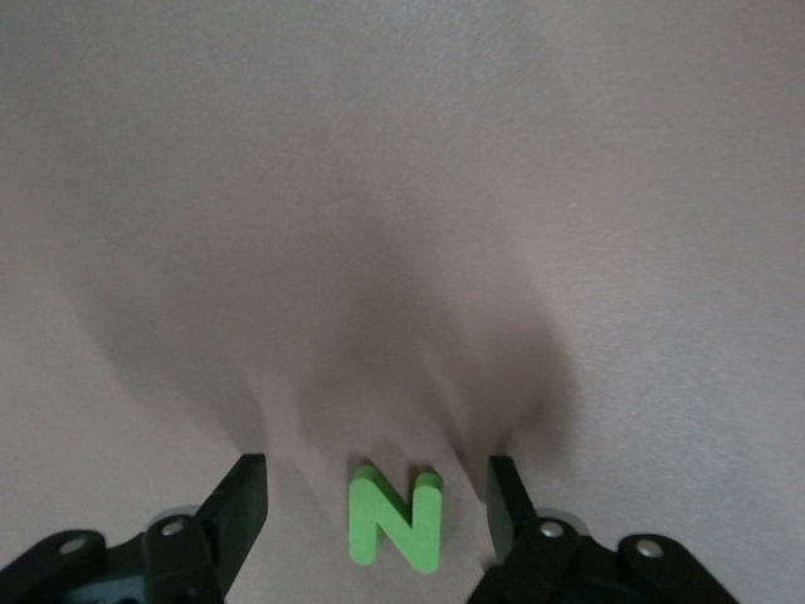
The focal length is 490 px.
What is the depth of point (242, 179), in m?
0.146
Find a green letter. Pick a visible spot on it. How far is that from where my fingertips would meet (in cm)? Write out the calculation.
Where the fingertips would meet: at (375, 491), depth ≈ 16.4 cm
Green letter: at (379, 510), depth ≈ 15.6 cm
Ahead = object depth - fingertip depth = 15.6 - 16.4 = -0.8 cm
Right of the fingertips ≈ 0.2 cm
Down from the fingertips ≈ 0.3 cm
Distance = √(ahead² + right² + down²) = √((-0.8)² + 0.2² + 0.3²) = 0.9 cm
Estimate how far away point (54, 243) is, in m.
0.162
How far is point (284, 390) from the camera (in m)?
0.158
